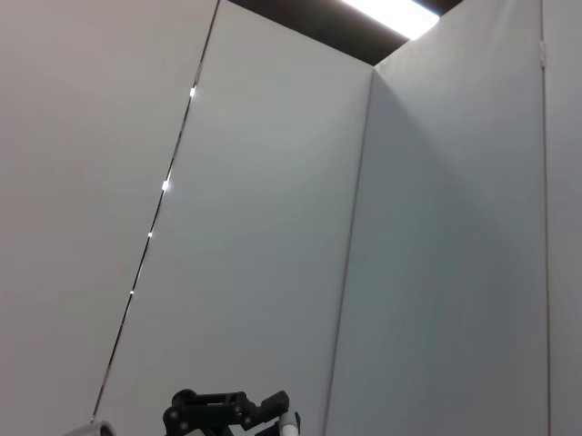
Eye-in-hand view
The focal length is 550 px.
Between the point at 506,395 and the point at 259,203, which is nearer the lens?
Answer:
The point at 506,395 is closer to the camera.
How far apart are the point at 57,71 and the point at 536,225 in real space, point to point?
Answer:
They're about 787 mm apart.
Find the distance between the point at 536,225 and the camera.
Answer:
Close to 685 mm.
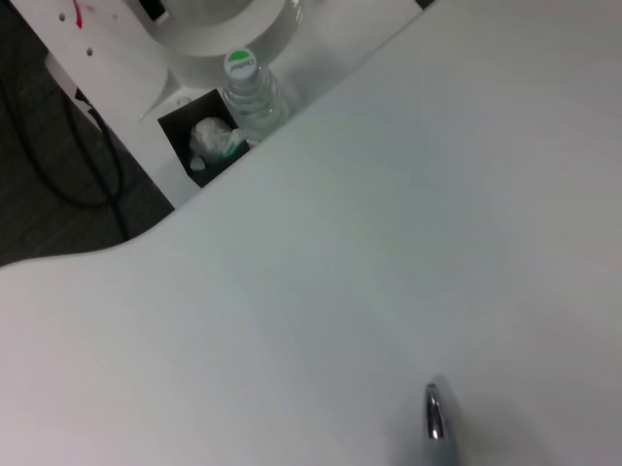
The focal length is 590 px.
Between the point at 10,134 and the point at 342,329, which is nearer the lens?
Answer:
The point at 342,329 is closer to the camera.
How far apart are the point at 10,134 and the point at 548,430 in real space, point to point?
Answer:
They're about 1176 mm apart.
Find the distance between the point at 155,34 and the camera.
Answer:
Close to 631 mm.
